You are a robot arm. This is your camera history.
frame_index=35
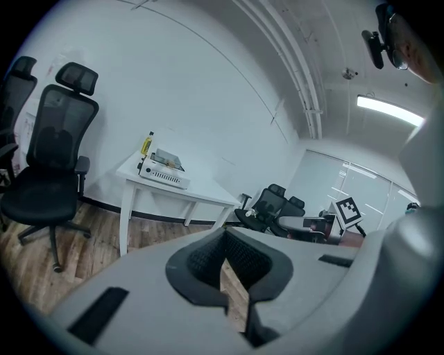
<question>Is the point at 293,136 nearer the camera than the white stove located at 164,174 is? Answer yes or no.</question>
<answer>No.</answer>
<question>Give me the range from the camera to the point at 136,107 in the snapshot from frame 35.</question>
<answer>About 0.71 m.</answer>
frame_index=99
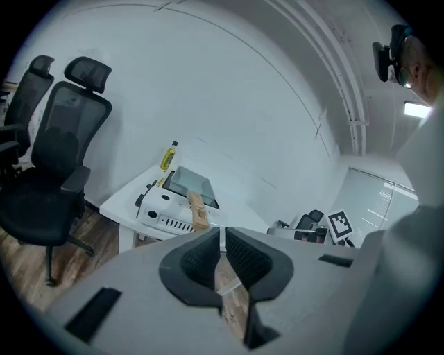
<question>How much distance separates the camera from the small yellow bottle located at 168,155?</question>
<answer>About 0.67 m.</answer>
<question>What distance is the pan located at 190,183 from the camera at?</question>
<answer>About 0.48 m.</answer>
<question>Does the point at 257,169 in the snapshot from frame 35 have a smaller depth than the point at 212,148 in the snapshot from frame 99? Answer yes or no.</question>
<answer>No.</answer>
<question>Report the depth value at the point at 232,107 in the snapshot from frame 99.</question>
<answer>About 0.80 m.</answer>
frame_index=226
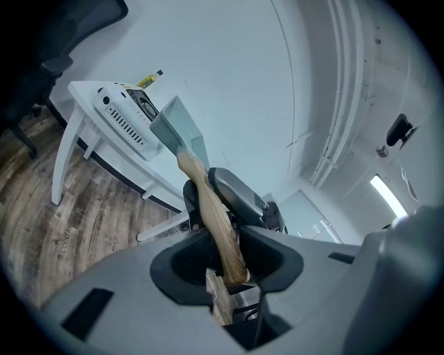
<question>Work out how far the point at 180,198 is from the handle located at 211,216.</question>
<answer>About 0.50 m.</answer>
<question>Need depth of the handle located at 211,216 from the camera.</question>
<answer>About 0.10 m.</answer>
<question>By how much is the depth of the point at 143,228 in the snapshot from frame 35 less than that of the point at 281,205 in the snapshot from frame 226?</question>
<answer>1.37 m.</answer>
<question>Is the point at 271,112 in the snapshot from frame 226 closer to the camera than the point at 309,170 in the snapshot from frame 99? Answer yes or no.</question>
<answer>Yes.</answer>
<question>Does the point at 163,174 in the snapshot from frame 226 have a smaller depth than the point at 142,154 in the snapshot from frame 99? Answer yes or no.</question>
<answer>Yes.</answer>
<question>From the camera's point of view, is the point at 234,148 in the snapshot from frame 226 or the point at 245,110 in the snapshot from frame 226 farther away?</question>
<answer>The point at 234,148 in the snapshot from frame 226.</answer>
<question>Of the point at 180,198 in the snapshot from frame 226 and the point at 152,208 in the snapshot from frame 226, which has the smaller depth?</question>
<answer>The point at 180,198 in the snapshot from frame 226.</answer>
